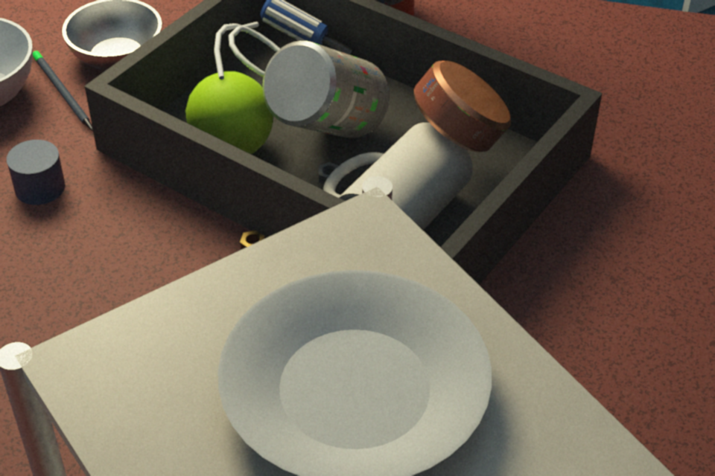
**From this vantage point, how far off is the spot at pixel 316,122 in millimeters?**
roughly 1076 millimeters

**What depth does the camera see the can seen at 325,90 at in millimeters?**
roughly 1062 millimeters

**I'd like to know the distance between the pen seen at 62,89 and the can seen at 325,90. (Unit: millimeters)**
roughly 301 millimeters

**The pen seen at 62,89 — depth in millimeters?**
roughly 1213 millimeters

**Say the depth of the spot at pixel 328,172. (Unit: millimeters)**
roughly 1136 millimeters

